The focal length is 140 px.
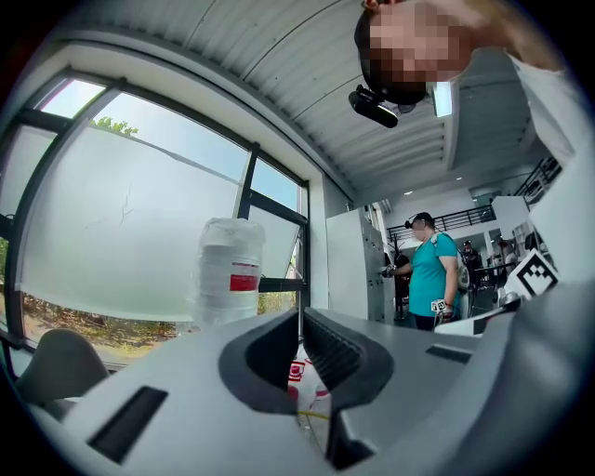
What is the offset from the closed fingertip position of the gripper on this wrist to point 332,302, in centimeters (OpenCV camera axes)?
(35.9, 62.2, 124.0)

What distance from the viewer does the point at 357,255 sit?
1.29 meters

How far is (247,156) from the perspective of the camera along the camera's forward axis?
1.35 meters

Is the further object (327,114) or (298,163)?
(298,163)

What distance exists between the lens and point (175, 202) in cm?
80.9

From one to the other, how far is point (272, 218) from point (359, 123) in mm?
1563

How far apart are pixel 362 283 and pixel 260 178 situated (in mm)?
1529

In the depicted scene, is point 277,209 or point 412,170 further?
point 412,170

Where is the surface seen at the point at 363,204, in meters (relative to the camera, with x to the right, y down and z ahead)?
(1.317, -0.649, 2.603)

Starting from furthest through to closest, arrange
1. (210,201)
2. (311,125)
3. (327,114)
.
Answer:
(311,125) → (327,114) → (210,201)

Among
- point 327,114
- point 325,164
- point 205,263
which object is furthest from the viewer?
point 325,164

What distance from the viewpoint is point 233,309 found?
0.41 meters

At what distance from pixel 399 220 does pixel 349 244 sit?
6775 millimetres

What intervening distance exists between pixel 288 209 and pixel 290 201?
0.29 meters

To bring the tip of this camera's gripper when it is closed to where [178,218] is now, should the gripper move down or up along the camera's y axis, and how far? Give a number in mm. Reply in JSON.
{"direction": "up", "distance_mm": 185}

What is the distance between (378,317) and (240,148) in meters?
2.45

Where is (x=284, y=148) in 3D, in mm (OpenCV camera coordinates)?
(-140, -1051, 1482)

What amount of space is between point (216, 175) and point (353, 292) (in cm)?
165.4

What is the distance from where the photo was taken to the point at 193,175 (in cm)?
93.0

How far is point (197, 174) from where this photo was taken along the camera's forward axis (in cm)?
95.5

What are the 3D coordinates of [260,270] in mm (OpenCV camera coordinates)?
(-147, 133, 554)

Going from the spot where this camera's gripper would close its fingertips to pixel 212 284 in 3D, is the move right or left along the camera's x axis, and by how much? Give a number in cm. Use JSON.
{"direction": "left", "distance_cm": 27.9}

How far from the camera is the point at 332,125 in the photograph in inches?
55.99

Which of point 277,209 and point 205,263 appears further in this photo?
point 277,209

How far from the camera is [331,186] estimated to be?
205.8 centimetres

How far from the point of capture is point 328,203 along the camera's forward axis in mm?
1837

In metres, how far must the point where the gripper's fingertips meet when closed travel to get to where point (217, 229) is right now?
0.43
